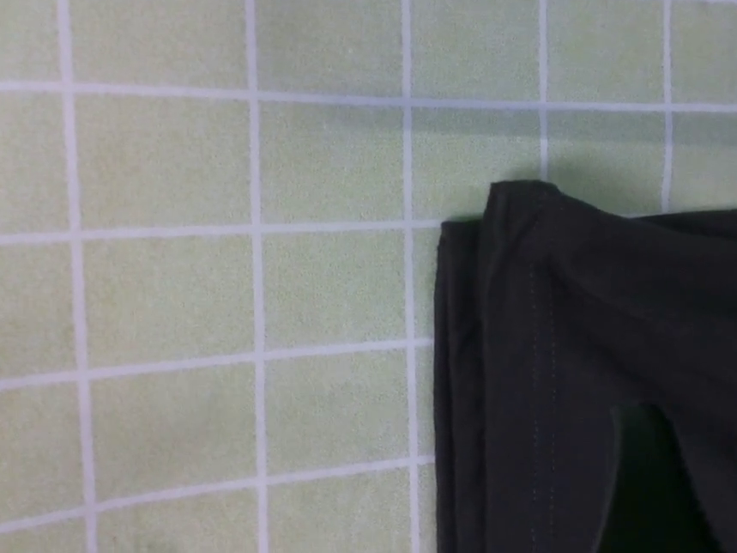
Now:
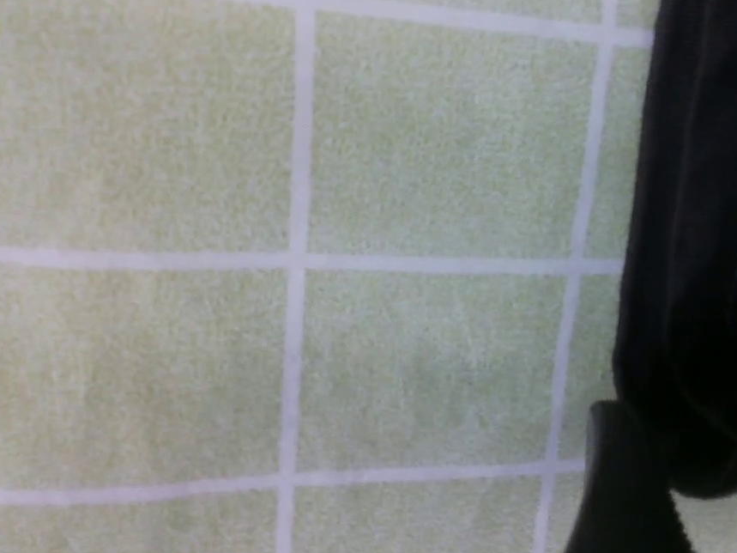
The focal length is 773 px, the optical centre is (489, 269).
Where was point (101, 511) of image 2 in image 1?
out of view
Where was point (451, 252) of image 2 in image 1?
out of view
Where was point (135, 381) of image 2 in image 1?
out of view
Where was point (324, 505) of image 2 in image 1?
out of view
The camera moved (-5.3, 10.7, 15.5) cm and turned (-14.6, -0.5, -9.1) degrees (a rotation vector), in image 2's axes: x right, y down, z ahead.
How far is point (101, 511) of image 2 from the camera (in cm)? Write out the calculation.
In image 1: out of view, so can't triangulate
Depth by eye ≈ 12.2 cm
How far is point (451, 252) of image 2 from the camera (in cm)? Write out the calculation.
In image 1: out of view, so can't triangulate
Depth by eye ≈ 12.8 cm
